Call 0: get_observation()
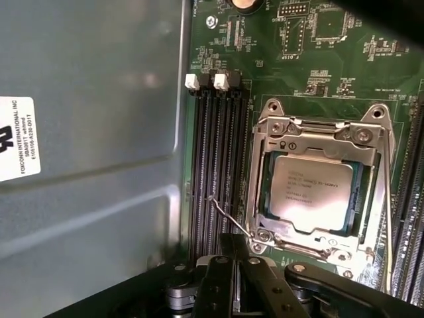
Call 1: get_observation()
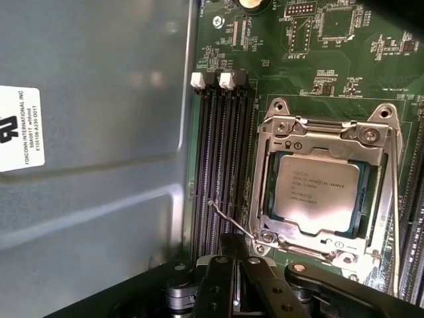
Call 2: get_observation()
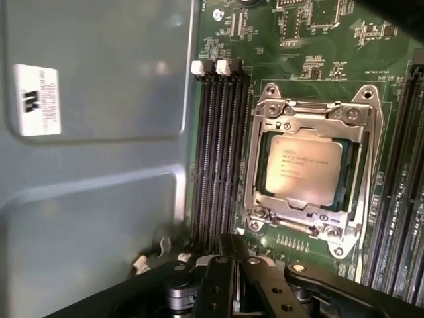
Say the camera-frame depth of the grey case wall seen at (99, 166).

Roughly 0.148 meters.

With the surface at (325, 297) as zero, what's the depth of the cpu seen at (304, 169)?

Roughly 0.062 meters.

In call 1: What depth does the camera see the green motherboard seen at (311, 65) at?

Roughly 0.148 meters.

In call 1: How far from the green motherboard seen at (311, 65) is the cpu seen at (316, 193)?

Roughly 0.072 meters.

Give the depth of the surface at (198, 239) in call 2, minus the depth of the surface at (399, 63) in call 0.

0.081 meters.

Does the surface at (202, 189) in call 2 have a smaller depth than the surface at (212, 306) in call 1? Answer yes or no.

No.

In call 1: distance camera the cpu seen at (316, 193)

Roughly 0.146 meters.

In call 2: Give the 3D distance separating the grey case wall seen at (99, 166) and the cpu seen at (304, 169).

Roughly 0.120 meters.

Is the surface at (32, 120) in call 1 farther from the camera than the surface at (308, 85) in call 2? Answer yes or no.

No.

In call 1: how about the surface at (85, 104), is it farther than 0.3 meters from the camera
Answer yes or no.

No.

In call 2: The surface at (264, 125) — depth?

Roughly 0.170 meters.

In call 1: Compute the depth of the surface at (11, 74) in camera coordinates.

Roughly 0.090 meters.

